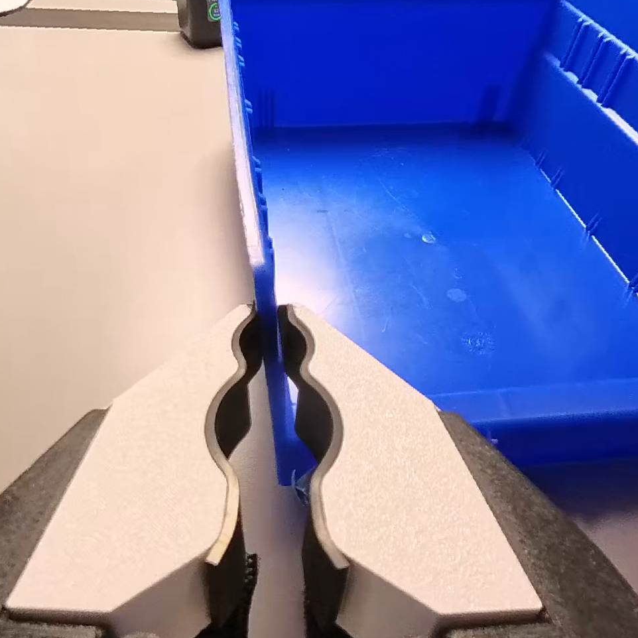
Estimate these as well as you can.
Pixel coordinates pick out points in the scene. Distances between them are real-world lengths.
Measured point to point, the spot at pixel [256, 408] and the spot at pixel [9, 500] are 5.8 in apart.
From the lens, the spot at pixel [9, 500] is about 2.8 in away.
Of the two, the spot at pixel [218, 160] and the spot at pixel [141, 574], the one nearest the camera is the spot at pixel [141, 574].
